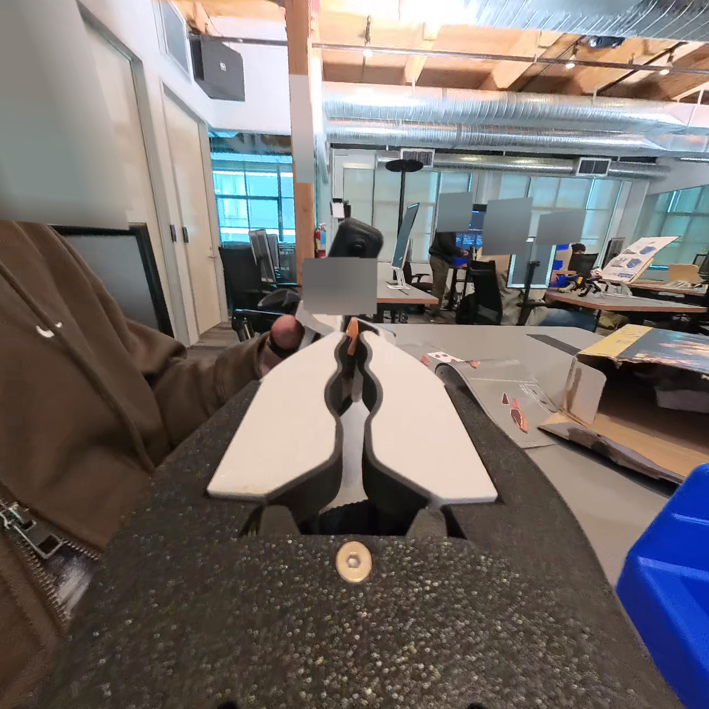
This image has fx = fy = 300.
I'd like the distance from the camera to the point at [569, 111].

approximately 160.1 inches

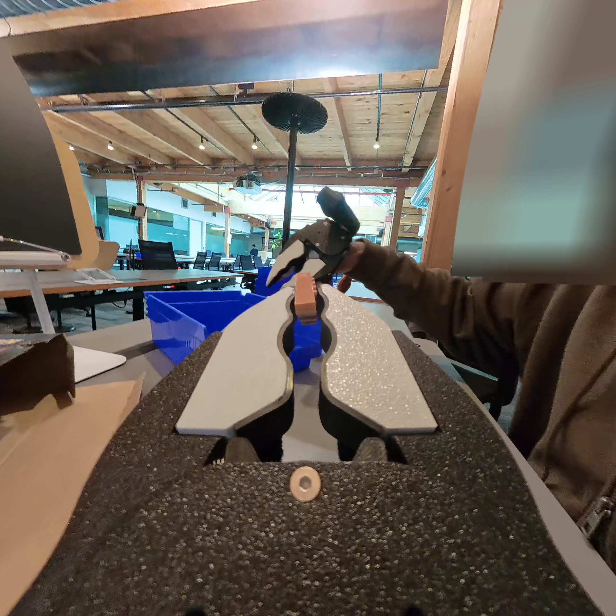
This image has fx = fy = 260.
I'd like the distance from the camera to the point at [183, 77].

approximately 85.0 inches

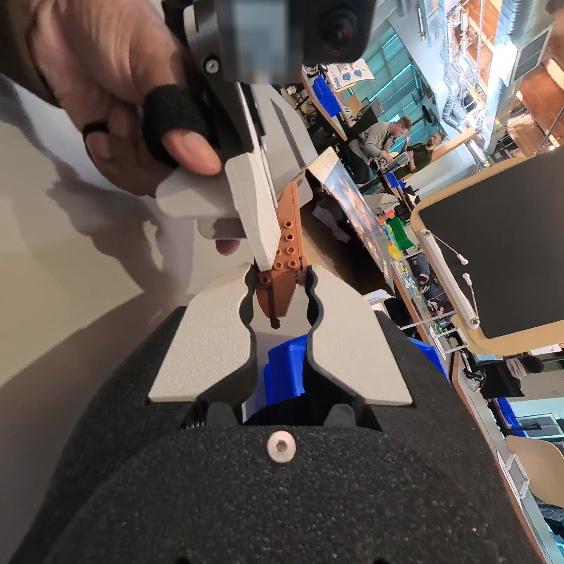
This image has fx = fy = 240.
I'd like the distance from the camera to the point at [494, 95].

approximately 150.1 inches

